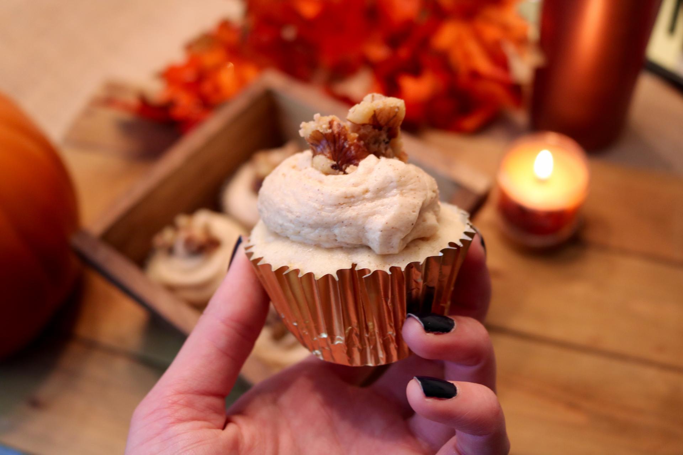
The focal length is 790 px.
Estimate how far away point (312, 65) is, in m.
0.504
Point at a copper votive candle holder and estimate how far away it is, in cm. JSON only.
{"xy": [541, 189], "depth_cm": 40.9}
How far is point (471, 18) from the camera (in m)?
0.452
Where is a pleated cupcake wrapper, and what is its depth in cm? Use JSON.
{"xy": [361, 304], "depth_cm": 24.7}
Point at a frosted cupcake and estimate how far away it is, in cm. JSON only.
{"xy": [355, 237], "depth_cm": 24.0}
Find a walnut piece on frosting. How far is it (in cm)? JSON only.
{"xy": [356, 134], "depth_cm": 24.6}
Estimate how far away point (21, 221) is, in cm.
35.9
